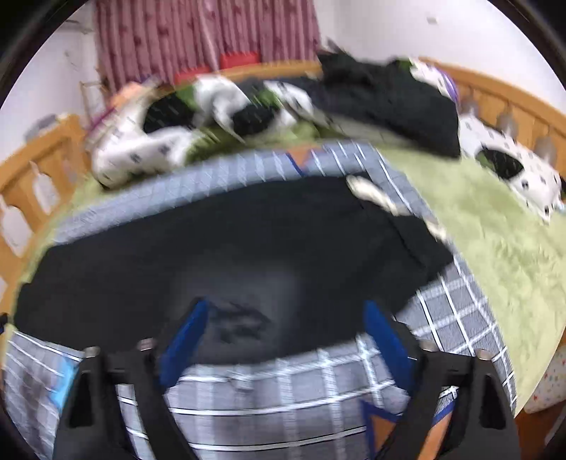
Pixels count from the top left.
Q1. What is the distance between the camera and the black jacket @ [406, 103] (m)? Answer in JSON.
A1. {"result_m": 0.476}

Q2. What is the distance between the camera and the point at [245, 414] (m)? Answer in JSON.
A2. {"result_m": 0.156}

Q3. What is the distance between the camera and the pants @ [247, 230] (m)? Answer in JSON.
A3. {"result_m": 0.335}

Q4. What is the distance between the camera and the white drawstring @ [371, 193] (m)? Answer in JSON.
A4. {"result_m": 0.335}

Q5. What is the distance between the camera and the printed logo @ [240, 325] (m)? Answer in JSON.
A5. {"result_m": 0.211}

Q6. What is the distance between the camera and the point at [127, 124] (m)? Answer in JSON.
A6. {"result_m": 0.447}

